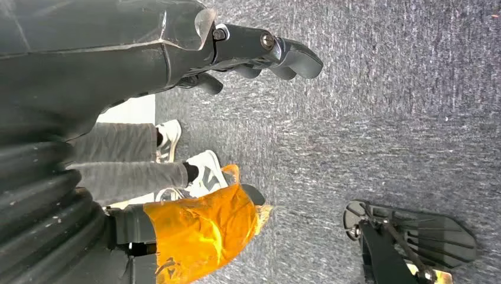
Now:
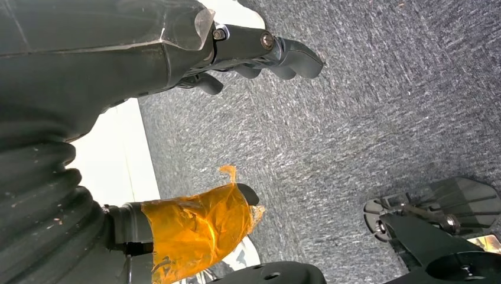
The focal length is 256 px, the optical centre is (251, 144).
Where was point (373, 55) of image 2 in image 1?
[431, 62]
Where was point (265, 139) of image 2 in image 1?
[278, 100]
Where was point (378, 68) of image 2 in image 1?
[428, 79]
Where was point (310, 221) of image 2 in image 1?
[292, 193]
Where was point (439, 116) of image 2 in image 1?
[463, 155]
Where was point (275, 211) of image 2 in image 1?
[262, 171]
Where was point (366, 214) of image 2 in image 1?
[346, 211]
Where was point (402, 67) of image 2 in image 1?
[454, 88]
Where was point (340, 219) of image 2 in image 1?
[321, 203]
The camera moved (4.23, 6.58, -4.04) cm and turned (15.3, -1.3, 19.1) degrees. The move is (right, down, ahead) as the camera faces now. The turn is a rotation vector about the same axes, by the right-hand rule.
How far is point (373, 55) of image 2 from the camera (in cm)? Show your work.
In image 1: (431, 62)
Lens distortion: small
Without the rotation = (431, 62) rotated by (-15.3, 1.3, -19.1) degrees = (402, 80)
Shift in x = 402 - 373 = 29 px
Pixels from centre = 402 - 251 = 151 px
Depth = (focal length × move right - pixels from centre × move ahead) / shift = (256 × 4.23 - 151 × (-4.04)) / 29 = (1082.88 - (-610.04)) / 29 = 1692.92 / 29 = 58.4 cm
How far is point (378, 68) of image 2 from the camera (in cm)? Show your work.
In image 1: (428, 79)
Lens distortion: small
Without the rotation = (428, 79) rotated by (-15.3, 1.3, -19.1) degrees = (407, 95)
Shift in x = 407 - 378 = 29 px
Pixels from centre = 407 - 251 = 156 px
Depth = (focal length × move right - pixels from centre × move ahead) / shift = (256 × 4.23 - 156 × (-4.04)) / 29 = (1082.88 - (-630.24)) / 29 = 1713.12 / 29 = 59.1 cm
